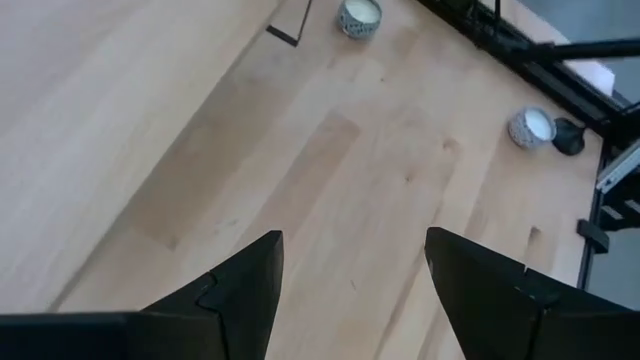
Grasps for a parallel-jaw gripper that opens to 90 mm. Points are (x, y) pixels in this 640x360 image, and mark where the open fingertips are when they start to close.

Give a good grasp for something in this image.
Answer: [[511, 109], [540, 152]]

